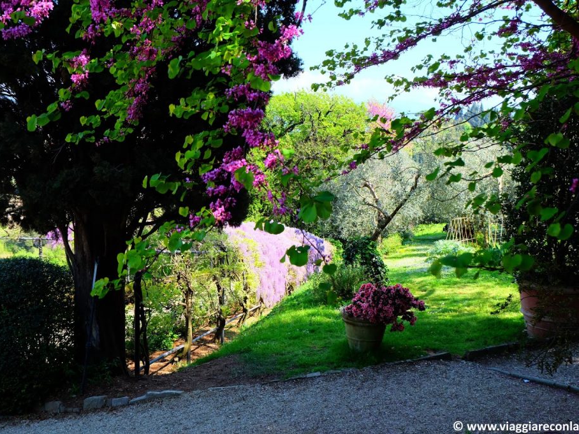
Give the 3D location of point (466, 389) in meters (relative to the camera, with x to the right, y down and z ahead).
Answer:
(1.73, 1.69, 4.62)

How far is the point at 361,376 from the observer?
201 inches

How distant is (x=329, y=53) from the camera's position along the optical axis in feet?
18.1

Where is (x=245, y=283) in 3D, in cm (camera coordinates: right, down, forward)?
(-90, 136, 961)

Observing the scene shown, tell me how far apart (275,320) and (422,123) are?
18.4 feet

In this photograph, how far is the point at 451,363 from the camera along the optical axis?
17.7 ft

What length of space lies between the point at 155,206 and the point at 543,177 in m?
4.71

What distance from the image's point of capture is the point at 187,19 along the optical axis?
3.53 meters

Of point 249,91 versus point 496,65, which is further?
point 496,65

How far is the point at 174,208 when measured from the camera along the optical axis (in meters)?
5.20

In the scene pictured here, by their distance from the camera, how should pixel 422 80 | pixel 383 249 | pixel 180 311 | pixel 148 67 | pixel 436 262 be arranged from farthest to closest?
1. pixel 383 249
2. pixel 180 311
3. pixel 422 80
4. pixel 148 67
5. pixel 436 262

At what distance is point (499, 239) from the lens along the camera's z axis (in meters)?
13.7

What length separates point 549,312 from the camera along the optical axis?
3.65m

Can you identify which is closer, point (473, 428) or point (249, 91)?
point (249, 91)

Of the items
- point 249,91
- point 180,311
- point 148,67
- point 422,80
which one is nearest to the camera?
point 249,91

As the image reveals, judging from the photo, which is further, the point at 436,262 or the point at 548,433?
the point at 548,433

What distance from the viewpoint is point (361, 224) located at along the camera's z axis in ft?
49.0

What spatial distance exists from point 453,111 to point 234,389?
3603 millimetres

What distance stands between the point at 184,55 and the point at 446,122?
2.80 metres

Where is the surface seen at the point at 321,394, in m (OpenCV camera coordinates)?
(0.32, 1.78, 4.71)

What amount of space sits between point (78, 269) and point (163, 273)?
1.65 metres

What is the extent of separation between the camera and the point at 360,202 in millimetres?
14889

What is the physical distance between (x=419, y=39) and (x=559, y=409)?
11.6ft
